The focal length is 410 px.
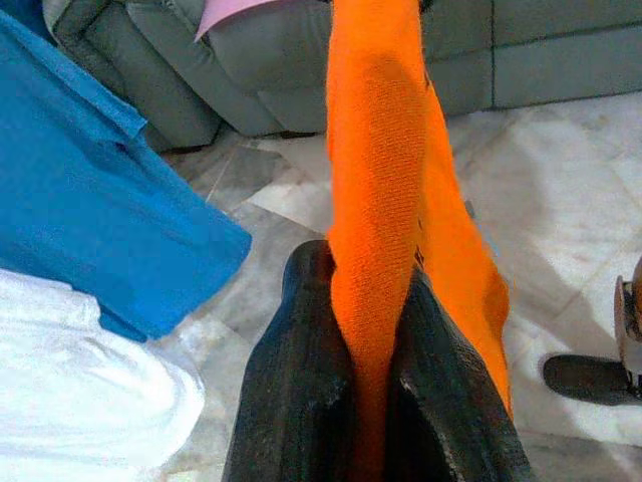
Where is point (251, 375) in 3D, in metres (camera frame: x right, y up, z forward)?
(-0.011, -0.020, 0.060)

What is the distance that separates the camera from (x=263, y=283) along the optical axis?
948mm

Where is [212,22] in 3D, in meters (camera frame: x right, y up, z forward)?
(-0.224, 0.438, 0.807)

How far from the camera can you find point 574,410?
61.3cm

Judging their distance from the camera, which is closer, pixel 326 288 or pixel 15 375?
pixel 326 288

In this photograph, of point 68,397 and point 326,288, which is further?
point 68,397

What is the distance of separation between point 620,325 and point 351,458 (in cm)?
47.8

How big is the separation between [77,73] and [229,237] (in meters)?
0.42

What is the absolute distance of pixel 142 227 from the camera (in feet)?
2.61

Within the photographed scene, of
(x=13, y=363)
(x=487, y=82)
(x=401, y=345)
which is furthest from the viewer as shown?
(x=487, y=82)

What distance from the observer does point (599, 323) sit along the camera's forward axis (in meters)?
0.67

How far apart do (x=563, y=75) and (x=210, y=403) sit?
100.1cm

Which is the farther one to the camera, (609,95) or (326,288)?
(609,95)

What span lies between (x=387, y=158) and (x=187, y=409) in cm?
84.1

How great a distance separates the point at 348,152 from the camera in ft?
0.22

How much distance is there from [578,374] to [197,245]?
0.74 m

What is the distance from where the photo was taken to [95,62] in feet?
3.37

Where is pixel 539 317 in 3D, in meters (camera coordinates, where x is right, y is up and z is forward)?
(0.379, -0.136, 0.708)

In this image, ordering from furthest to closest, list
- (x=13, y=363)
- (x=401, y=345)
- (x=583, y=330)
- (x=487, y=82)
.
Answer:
1. (x=487, y=82)
2. (x=583, y=330)
3. (x=13, y=363)
4. (x=401, y=345)

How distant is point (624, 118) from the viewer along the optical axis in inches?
33.92

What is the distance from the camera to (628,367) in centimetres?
45.6

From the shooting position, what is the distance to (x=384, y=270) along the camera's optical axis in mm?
61
